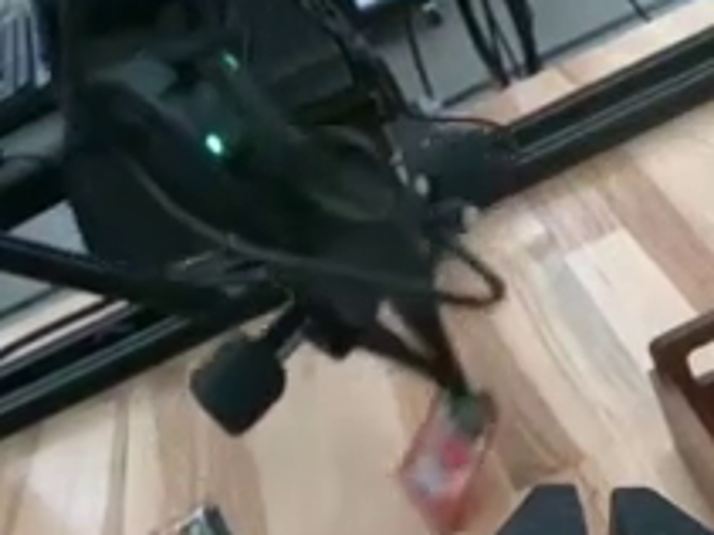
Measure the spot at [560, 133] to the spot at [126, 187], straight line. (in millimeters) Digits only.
444

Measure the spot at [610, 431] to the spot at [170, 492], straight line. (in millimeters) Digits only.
272

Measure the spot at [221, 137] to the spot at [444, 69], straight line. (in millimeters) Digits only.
2574

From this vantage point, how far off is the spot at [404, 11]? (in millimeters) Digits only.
3380

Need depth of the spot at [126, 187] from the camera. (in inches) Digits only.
16.8

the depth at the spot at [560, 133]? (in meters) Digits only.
0.798

